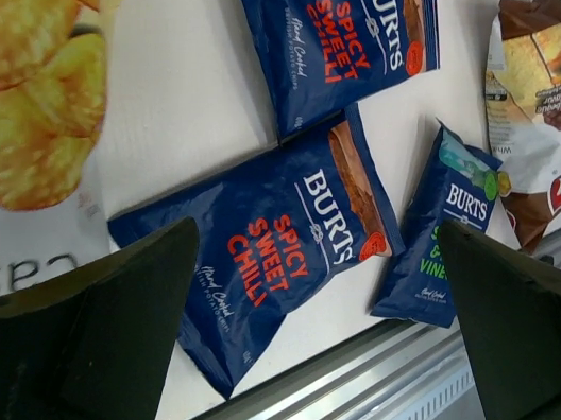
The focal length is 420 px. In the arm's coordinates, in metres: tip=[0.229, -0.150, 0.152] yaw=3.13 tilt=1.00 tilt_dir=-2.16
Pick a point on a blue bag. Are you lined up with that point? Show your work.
Blue bag: at (301, 212)
Going straight down, the gripper lands at: (178, 190)
Error right in the picture ≈ 0.078 m
Error up in the picture ≈ -0.019 m
Picture right, in the arm's axes = (cos(yaw), sin(yaw)) = (cos(3.13), sin(3.13)) = (-1.000, 0.012)
Picture up, in the arm's axes = (-sin(yaw), cos(yaw)) = (-0.012, -1.000)
Move = error right · picture right + error up · picture up = 0.078 · (-1.000, 0.012) + (-0.019) · (-0.012, -1.000) = (-0.078, 0.020) m
Goal = tip + move = (0.229, -0.150) + (-0.078, 0.020) = (0.151, -0.130) m
Distance to move = √((-0.078)² + 0.020²) = 0.081 m
Lined up (within 0.02 m)? 0.081 ≥ 0.02, so no
